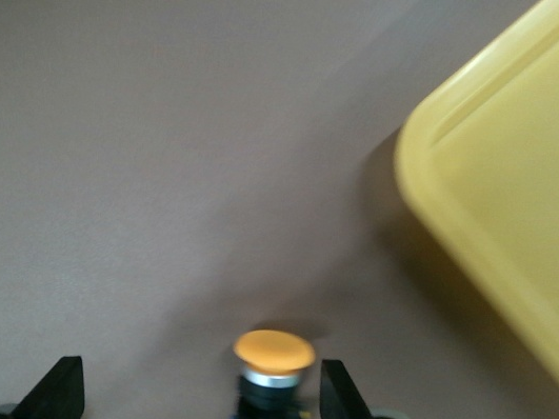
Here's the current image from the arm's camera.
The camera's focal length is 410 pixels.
Question: With a reach of 8.5 centimeters from the fingertips, would the gripper be unable to touch the yellow tray at column 481, row 155 without moving the arm? (yes/no)
Answer: Yes.

Question: Going straight, would the gripper go more than 4.5 centimeters wide of the yellow-orange cap at column 274, row 353? (yes/no)
Answer: No.

